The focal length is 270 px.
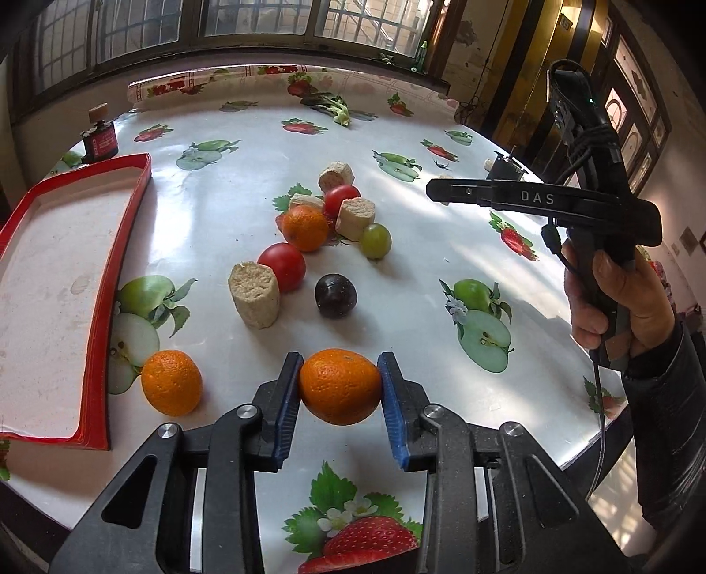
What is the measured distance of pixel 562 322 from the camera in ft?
0.757

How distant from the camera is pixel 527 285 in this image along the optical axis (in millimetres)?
254

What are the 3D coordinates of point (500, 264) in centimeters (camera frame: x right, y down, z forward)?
(17.9, -2.8, 26.4)

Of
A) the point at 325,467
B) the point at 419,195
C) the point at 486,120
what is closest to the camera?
the point at 325,467

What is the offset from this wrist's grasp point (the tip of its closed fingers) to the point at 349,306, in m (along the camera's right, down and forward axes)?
(0.007, -0.024, 0.040)

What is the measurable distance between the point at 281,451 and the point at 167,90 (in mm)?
658

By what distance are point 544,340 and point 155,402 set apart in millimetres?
310

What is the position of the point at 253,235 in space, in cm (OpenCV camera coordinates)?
(-7.1, -4.5, 21.5)

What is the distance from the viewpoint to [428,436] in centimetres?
7.1

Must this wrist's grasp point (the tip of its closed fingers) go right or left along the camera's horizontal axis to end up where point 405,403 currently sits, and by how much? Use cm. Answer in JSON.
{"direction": "right", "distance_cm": 2.2}

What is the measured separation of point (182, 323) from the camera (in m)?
0.154

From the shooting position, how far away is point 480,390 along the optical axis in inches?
6.49

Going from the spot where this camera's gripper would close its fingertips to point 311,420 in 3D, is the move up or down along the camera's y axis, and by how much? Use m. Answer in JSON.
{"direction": "down", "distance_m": 0.036}

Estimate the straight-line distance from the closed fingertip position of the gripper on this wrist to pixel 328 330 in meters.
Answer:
0.045

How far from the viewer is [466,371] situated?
6.81 inches

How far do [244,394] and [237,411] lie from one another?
0.067 meters

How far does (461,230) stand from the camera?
0.940 ft

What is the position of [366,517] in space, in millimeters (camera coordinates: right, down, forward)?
(13, 114, 101)

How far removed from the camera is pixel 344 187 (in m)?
0.234

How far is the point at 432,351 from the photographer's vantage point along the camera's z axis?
0.587 ft

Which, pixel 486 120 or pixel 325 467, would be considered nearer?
pixel 325 467

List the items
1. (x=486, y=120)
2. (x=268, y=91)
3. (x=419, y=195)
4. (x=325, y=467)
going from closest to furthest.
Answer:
1. (x=325, y=467)
2. (x=419, y=195)
3. (x=268, y=91)
4. (x=486, y=120)

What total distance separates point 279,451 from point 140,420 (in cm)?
10.7

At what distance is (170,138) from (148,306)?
0.324 meters

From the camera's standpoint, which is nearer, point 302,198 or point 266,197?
point 302,198

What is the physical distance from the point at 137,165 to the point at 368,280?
11.62 inches

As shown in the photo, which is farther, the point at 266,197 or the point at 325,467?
the point at 266,197
